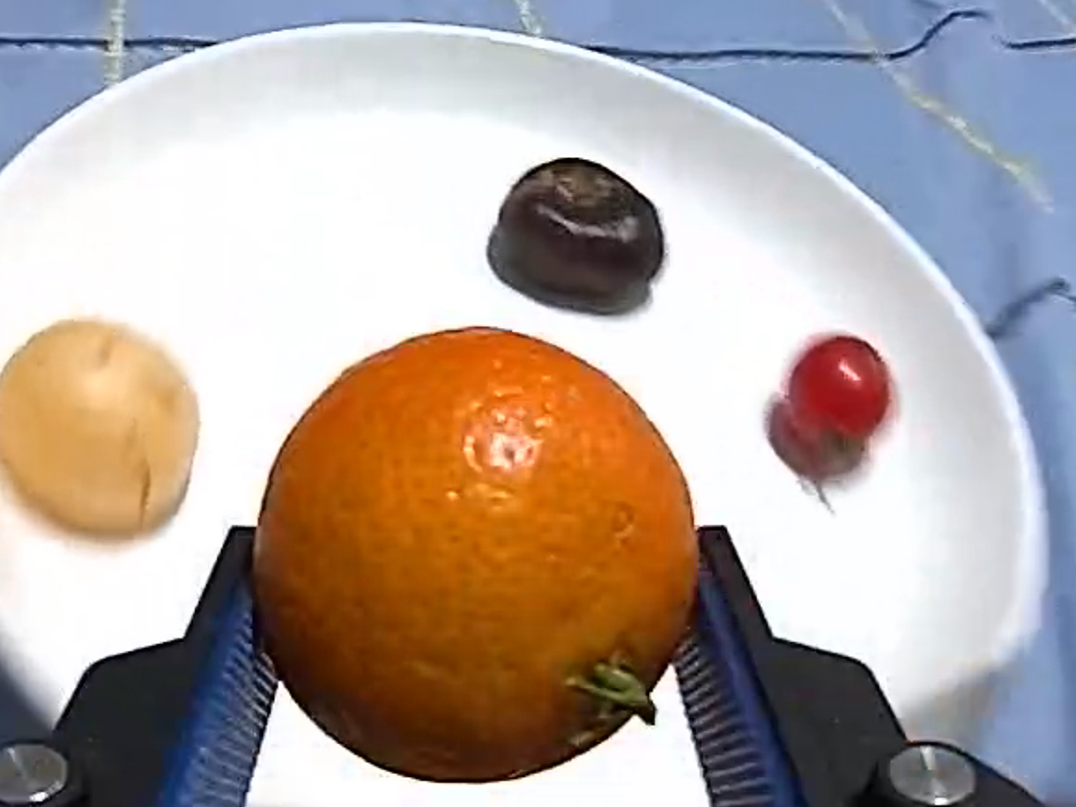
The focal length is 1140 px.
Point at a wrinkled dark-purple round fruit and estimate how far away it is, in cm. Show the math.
Position in the image: (577, 240)
Edge pixels: (500, 209), (662, 263)
Size in pixels = sqrt((662 - 500)**2 + (263 - 209)**2) = 171 px
True size ~ 4.5 cm
Distance from the camera = focal length * true size / size in pixels = 1140 * 4.5 / 171 = 30.0 cm
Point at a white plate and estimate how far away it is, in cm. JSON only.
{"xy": [279, 206], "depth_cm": 30.7}
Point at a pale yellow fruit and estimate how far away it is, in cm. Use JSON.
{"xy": [93, 407], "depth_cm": 21.3}
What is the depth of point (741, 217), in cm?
33.1
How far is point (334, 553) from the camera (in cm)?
9.7
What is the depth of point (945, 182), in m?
0.397
